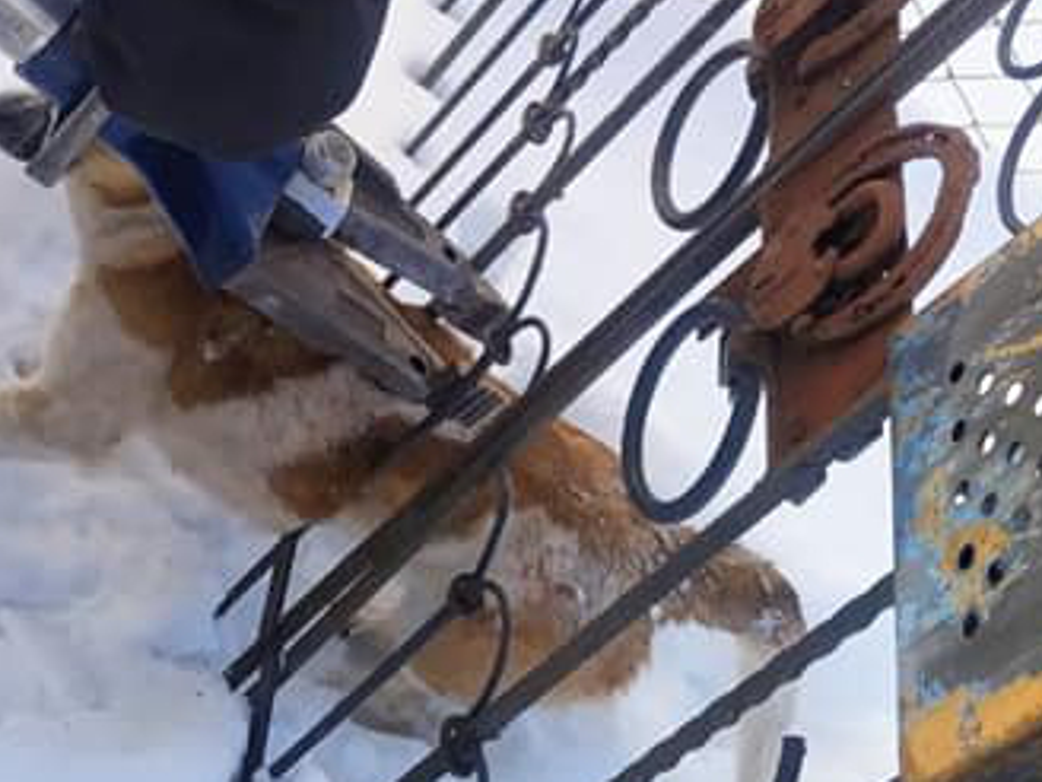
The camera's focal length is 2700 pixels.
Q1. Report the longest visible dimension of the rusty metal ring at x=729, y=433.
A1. About 141 mm

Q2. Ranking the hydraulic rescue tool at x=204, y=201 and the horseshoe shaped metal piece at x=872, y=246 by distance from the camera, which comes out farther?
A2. The hydraulic rescue tool

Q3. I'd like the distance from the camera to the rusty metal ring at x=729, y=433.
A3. About 1626 mm

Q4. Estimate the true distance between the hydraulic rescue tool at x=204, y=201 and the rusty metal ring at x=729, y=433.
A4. About 572 mm

